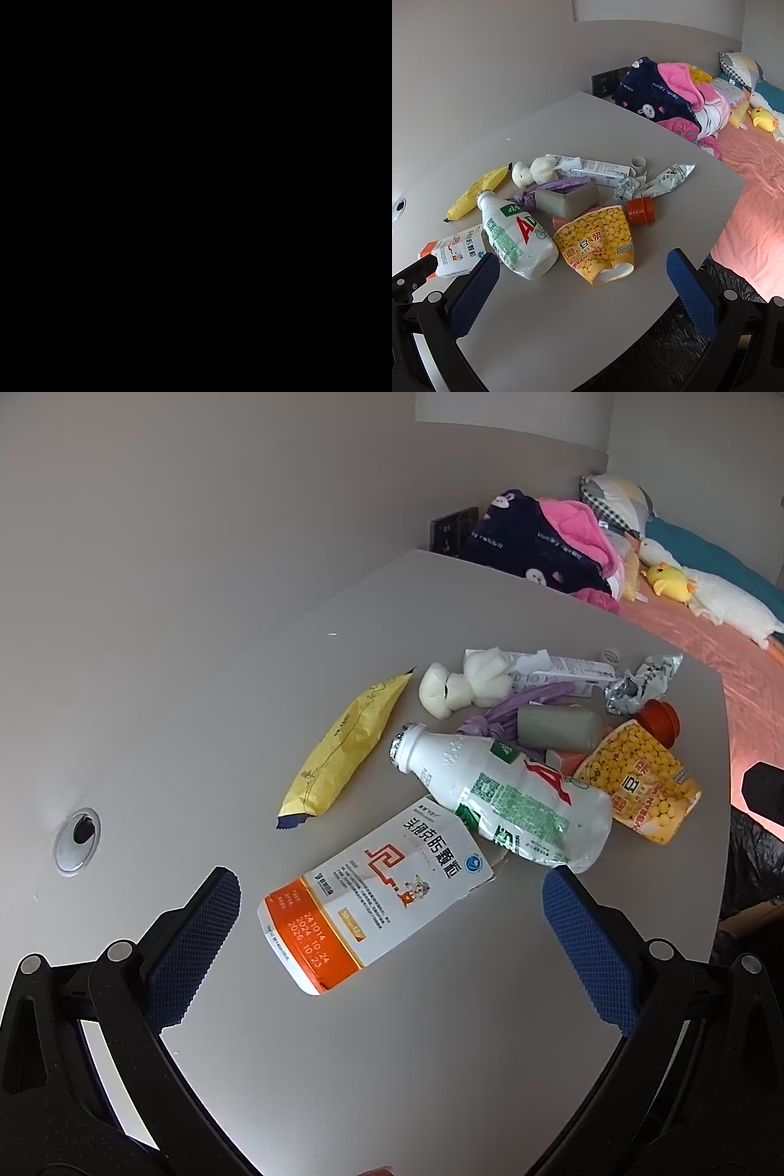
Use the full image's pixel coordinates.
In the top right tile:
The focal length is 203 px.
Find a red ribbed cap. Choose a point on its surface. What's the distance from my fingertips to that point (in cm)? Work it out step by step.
Where the fingertips would meet: at (584, 251), depth ≈ 12.9 cm
Red ribbed cap: at (642, 210), depth ≈ 24.3 cm
Ahead = object depth - fingertip depth = 24.3 - 12.9 = 11.4 cm
Right of the fingertips ≈ 7.2 cm
Down from the fingertips ≈ -1.8 cm
Straight-line distance = sqrt(ahead^2 + right^2 + down^2) = sqrt(11.4^2 + 7.2^2 + (-1.8)^2) = 13.6 cm
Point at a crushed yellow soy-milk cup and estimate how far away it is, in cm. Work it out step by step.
Pixel: (599, 241)
Edges: (563, 258), (631, 235)
Size in pixels = sqrt((631 - 563)^2 + (258 - 235)^2) = 72 px
Real size ≈ 8.2 cm
Distance from the camera = focal length * real size / size in pixels = 203 * 8.2 / 72 = 23.1 cm
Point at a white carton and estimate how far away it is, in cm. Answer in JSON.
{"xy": [602, 170], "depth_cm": 30.0}
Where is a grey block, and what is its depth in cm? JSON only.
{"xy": [569, 200], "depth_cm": 24.3}
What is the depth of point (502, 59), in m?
0.35
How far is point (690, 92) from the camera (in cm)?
46.8
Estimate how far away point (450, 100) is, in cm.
32.9
